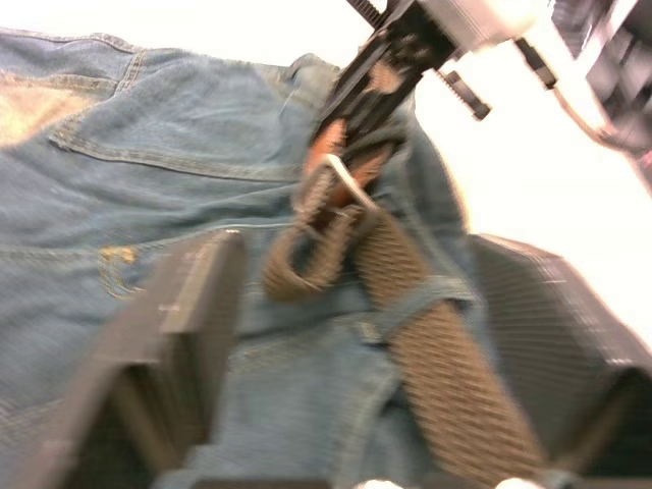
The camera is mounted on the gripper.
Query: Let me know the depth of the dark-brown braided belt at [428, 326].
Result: Its depth is about 19.7 centimeters.
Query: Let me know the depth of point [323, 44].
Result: Its depth is about 41.6 centimeters.
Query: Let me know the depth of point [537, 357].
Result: Its depth is about 7.3 centimeters.
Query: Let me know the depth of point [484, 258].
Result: Its depth is about 9.3 centimeters.
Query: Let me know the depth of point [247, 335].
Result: Its depth is about 20.3 centimeters.
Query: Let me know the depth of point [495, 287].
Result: Its depth is about 8.8 centimeters.
